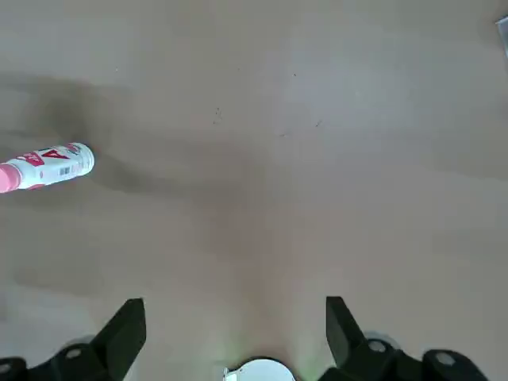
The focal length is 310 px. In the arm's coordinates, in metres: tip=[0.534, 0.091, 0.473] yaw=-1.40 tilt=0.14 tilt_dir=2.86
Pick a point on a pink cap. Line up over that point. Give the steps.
Pink cap: at (9, 174)
Going straight down, the gripper lands at: (265, 163)
Offset right in the image: about -0.356 m
Offset up in the image: about 0.016 m (measured parallel to the ground, though from here the point appears below the landing spot)
Image right, in the arm's axes = (cos(yaw), sin(yaw)) = (cos(-1.40), sin(-1.40)) = (0.170, -0.985)
Image up, in the arm's axes = (-sin(yaw), cos(yaw)) = (0.985, 0.170)
Move = offset right * image right + offset up * image up = -0.356 * (0.170, -0.985) + 0.016 * (0.985, 0.170) = (-0.045, 0.353) m
Target = tip + move = (0.534, 0.091) + (-0.045, 0.353) = (0.489, 0.444) m
Length of the move = sqrt((-0.045)^2 + 0.353^2) = 0.356 m
Lined up already (within 0.02 m)? 0.356 >= 0.02, so no
